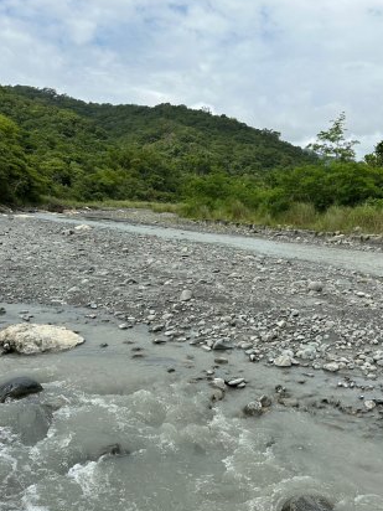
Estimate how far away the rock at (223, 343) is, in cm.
733.2
